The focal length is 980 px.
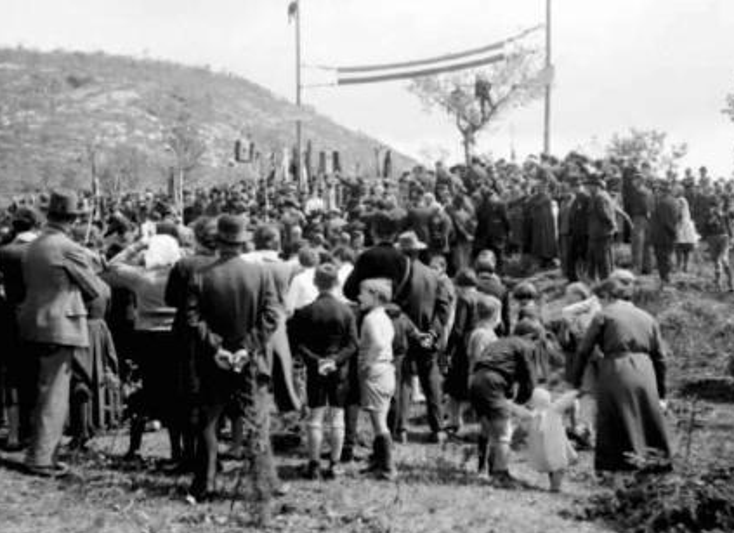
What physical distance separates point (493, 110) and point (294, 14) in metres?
28.8

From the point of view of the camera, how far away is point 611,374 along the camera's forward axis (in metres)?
7.55

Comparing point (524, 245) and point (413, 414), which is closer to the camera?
point (413, 414)

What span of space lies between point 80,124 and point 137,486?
188ft

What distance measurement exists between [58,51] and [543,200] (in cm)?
6608

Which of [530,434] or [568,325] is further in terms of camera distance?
[568,325]

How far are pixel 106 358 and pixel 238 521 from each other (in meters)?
2.81

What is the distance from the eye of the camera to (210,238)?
748 cm

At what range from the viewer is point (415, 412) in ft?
37.1

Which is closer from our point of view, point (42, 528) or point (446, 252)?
point (42, 528)

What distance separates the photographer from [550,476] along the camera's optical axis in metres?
8.02

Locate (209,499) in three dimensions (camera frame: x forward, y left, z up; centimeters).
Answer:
(674, 108, -160)

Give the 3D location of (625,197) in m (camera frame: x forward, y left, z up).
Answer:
(18.61, -4.93, 1.32)

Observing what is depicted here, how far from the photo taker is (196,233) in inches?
314

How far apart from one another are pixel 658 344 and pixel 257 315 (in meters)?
3.18

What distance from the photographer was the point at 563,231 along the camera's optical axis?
18.0 metres

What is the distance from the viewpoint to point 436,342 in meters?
9.45

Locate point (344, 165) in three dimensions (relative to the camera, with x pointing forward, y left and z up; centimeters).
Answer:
(6994, 162, 723)

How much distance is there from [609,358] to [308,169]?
27.3 m

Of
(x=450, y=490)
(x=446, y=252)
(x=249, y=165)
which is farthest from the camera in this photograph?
(x=249, y=165)

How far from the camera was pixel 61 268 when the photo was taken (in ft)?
22.9

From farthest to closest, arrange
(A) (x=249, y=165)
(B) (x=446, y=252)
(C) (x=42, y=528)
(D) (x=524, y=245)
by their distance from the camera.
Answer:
(A) (x=249, y=165), (D) (x=524, y=245), (B) (x=446, y=252), (C) (x=42, y=528)

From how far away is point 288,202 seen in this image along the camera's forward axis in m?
18.2
